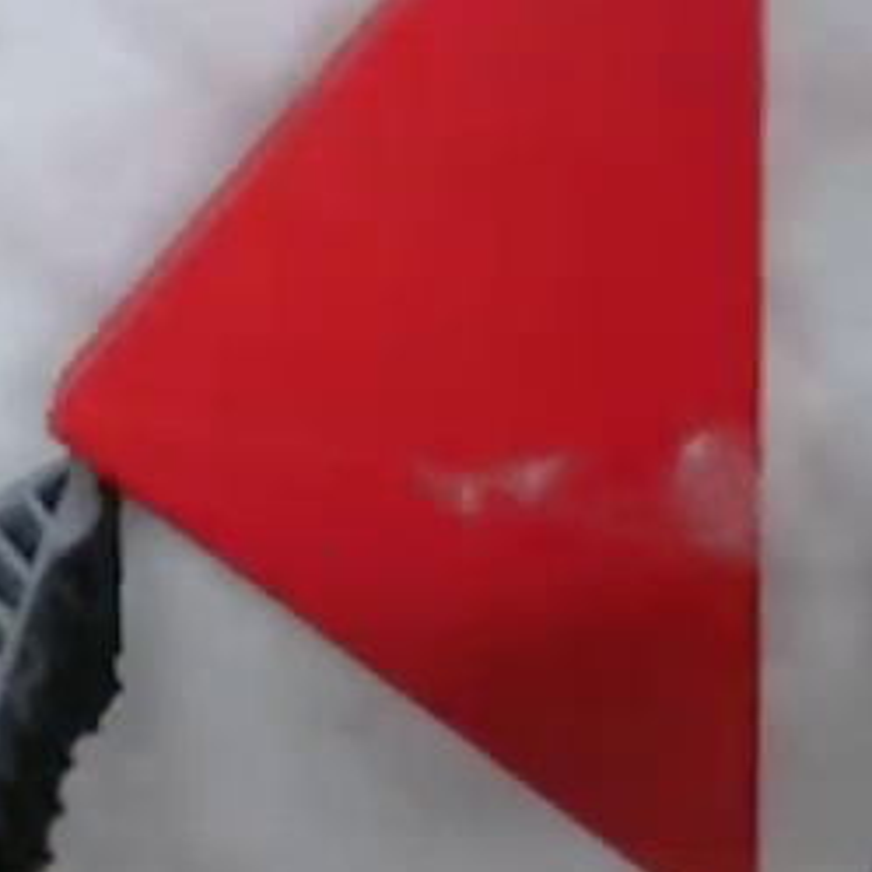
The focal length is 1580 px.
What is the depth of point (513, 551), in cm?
11.3
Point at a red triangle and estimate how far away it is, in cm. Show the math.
Pixel: (432, 376)
Opposite edges: (159, 265), (758, 267)
Apparent size = sqrt((758 - 159)^2 + (267 - 265)^2) = 599 px
Actual size: about 4.0 cm
Depth = focal length * actual size / apparent size = 1580 * 4.0 / 599 = 10.6 cm
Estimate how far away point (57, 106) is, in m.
0.11
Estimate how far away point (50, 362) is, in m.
0.12
